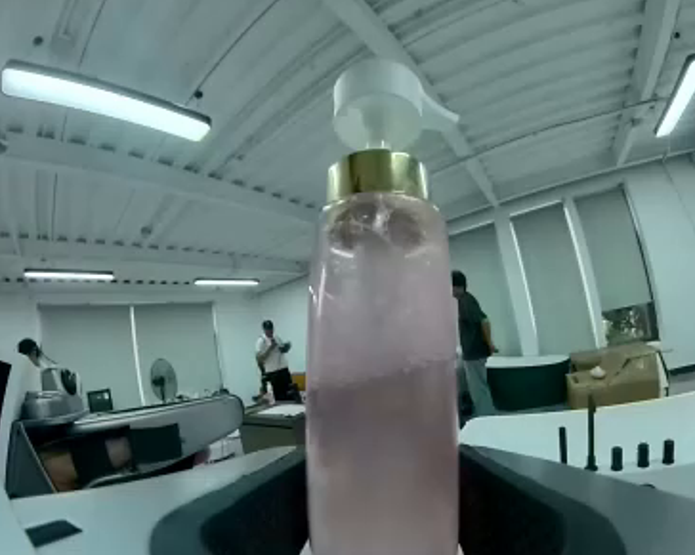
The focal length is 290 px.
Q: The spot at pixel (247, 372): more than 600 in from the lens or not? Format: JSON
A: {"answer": false}
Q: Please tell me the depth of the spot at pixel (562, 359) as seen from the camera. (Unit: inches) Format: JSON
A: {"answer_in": 103.1}
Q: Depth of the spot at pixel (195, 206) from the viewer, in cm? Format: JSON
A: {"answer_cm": 298.2}
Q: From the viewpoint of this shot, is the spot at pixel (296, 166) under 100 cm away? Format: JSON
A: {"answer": false}
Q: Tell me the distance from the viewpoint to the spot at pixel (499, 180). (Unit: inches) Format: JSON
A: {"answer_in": 129.5}
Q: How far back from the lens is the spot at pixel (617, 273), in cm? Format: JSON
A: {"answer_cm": 266.3}
